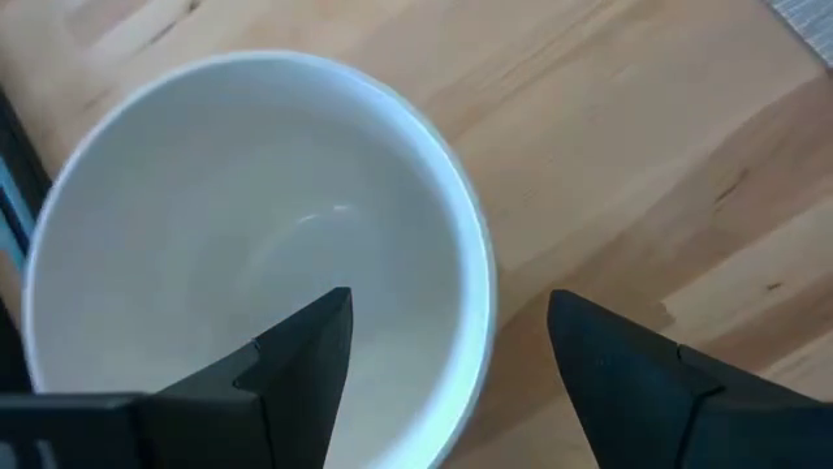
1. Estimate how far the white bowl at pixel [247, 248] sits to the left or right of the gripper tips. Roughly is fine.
Left: 9 centimetres.
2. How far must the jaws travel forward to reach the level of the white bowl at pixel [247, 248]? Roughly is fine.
9 centimetres.
